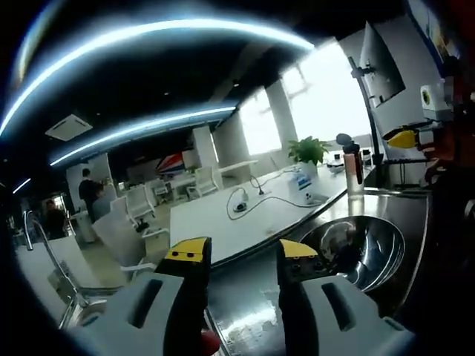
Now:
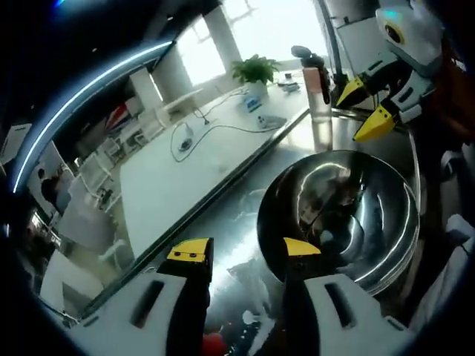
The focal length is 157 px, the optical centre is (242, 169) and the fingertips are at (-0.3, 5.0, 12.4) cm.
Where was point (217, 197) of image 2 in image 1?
[261, 249]
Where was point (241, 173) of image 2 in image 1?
[285, 234]
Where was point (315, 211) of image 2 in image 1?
[333, 253]
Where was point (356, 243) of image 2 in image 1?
[361, 278]
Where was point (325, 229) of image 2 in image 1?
[340, 271]
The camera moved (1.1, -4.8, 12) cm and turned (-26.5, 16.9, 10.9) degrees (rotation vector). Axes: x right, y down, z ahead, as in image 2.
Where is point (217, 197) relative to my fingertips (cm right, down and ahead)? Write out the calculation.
In image 1: (261, 249)
Lens distortion: too large to triangulate
Depth: about 34.0 cm
Right of the camera = (x - centre x) * depth / focal length = (217 - 242) * 34.0 / 157 = -5.4 cm
Down from the camera = (y - centre y) * depth / focal length = (197 - 169) * 34.0 / 157 = 6.1 cm
From the fingertips = (right, down, depth) - fingertips = (-5.4, 6.1, 34.0) - (-0.3, 5.0, 12.4) = (-5.1, 1.1, 21.6) cm
Between the fingers? no
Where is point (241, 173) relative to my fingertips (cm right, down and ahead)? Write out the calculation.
In image 1: (285, 234)
Lens distortion: too large to triangulate
Depth: about 37.2 cm
Right of the camera = (x - centre x) * depth / focal length = (241 - 242) * 37.2 / 157 = -0.2 cm
Down from the camera = (y - centre y) * depth / focal length = (173 - 169) * 37.2 / 157 = 0.9 cm
From the fingertips = (right, down, depth) - fingertips = (-0.2, 0.9, 37.2) - (-0.3, 5.0, 12.4) = (0.1, -4.1, 24.8) cm
Between the fingers? no
